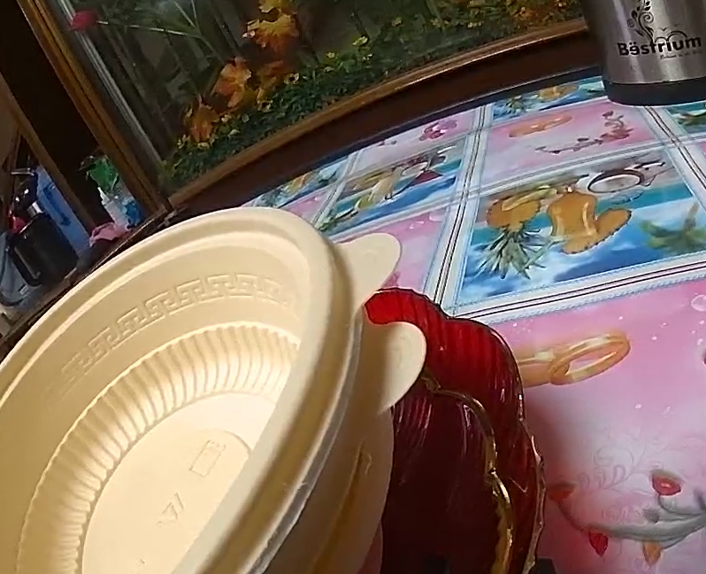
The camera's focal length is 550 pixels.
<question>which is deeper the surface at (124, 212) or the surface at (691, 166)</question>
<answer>surface at (124, 212)</answer>
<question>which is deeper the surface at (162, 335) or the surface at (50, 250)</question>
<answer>surface at (50, 250)</answer>
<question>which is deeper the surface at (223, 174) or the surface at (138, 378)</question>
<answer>surface at (223, 174)</answer>
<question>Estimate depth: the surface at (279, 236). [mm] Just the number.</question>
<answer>139</answer>
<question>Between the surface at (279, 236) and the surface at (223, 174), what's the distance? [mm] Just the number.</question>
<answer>1363</answer>
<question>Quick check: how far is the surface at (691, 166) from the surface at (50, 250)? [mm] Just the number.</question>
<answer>1841</answer>
